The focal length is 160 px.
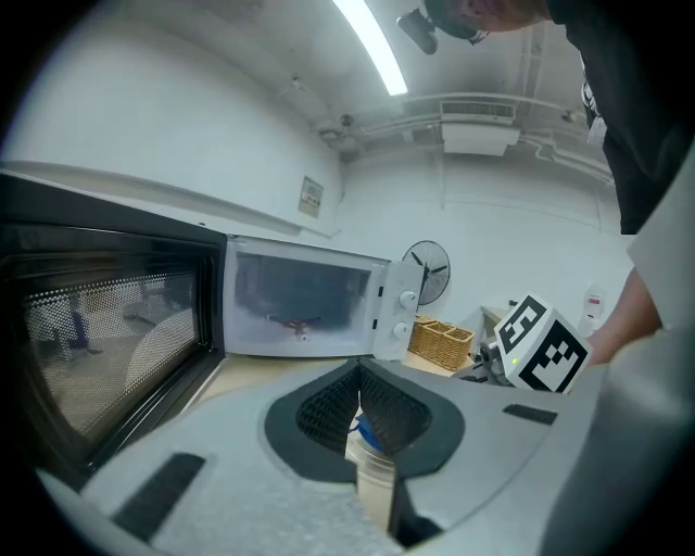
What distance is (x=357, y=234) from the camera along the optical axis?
252.8 centimetres

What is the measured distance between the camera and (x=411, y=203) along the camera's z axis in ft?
7.066

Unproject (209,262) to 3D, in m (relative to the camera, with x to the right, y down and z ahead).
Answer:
(-0.221, -0.028, 0.206)

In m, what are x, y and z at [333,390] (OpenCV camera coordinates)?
(-0.010, 0.055, 0.074)

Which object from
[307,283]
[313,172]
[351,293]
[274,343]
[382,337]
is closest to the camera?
[274,343]

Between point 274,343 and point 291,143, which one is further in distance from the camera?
point 291,143

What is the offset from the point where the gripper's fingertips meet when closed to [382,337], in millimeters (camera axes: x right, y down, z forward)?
(63, 80, 262)

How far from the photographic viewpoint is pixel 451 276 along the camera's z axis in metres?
1.913

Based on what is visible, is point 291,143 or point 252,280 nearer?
point 252,280

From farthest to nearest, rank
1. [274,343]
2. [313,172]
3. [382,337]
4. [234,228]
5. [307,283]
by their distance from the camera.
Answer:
[313,172] → [234,228] → [307,283] → [382,337] → [274,343]

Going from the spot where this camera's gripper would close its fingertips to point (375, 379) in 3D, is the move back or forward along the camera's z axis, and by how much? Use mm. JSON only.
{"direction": "back", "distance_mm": 28}

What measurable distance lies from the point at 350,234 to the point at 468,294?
1.919 m

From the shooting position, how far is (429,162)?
1.992 meters

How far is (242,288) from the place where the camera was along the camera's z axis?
0.405m

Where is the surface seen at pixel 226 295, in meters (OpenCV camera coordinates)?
(-0.236, 0.029, 0.263)

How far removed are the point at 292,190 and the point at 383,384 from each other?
2344 mm

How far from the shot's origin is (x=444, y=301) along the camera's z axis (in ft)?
6.374

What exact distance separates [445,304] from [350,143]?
2.793 metres

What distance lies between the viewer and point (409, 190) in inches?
84.83

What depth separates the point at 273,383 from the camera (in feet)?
0.228

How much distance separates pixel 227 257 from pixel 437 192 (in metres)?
2.514

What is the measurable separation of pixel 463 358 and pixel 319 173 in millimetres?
2697

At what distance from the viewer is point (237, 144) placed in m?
1.185

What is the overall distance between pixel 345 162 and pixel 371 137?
70.5 cm

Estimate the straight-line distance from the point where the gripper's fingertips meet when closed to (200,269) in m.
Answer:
0.262

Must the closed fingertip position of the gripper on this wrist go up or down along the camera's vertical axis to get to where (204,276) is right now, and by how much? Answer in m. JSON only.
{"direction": "up", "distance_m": 0.060}
